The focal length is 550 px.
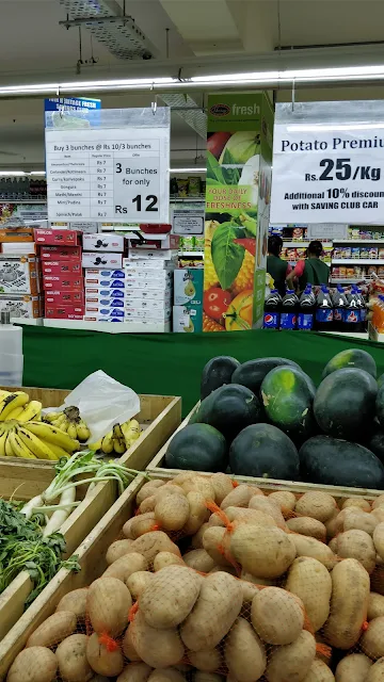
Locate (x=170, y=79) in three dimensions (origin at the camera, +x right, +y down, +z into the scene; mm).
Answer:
(-159, -1908, 3973)

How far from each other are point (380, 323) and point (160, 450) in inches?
104

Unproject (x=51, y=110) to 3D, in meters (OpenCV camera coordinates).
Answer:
(-0.97, -1.60, 3.78)

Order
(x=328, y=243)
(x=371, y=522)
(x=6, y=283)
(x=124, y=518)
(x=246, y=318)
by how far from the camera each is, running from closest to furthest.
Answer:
(x=371, y=522)
(x=124, y=518)
(x=246, y=318)
(x=6, y=283)
(x=328, y=243)

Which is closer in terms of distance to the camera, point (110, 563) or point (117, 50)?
point (110, 563)

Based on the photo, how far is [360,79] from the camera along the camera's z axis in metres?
3.78

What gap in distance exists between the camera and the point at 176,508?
116 cm

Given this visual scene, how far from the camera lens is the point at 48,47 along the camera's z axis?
6.48 meters

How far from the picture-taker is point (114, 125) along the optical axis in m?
3.59

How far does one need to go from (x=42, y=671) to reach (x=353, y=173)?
318 centimetres

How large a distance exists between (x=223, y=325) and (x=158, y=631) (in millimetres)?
3730

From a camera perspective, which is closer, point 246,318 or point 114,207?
point 114,207

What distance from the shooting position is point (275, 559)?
941mm

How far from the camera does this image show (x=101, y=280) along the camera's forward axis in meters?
5.39

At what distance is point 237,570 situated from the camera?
1.00 m

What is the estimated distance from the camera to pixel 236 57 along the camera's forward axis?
4.39 m

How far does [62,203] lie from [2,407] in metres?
1.98

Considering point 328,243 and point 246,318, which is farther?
point 328,243

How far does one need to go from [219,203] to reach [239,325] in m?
0.98

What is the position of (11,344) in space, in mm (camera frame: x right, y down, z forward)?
(-876, 18, 2643)

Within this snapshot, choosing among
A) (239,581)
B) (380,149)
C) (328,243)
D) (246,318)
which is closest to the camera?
(239,581)

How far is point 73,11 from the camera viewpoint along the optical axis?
438cm

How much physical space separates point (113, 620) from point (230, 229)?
3.67 m
